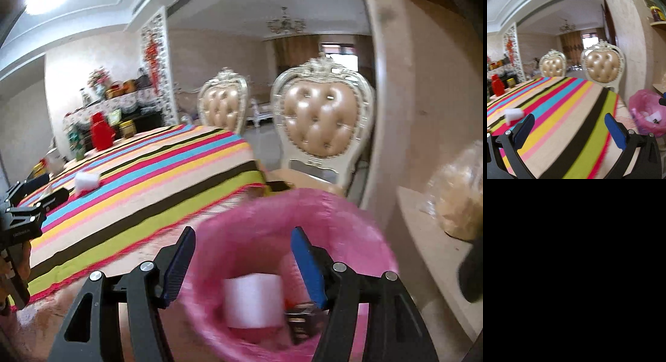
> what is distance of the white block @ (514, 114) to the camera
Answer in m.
around 0.270 m
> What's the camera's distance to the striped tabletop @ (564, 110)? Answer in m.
around 0.330 m
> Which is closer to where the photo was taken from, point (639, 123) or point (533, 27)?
point (639, 123)
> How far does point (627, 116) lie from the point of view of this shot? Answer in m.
around 0.241 m
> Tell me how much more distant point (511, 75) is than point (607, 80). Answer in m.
around 1.105 m
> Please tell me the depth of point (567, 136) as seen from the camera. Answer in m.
around 0.211 m
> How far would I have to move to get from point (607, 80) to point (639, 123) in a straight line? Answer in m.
around 0.846 m
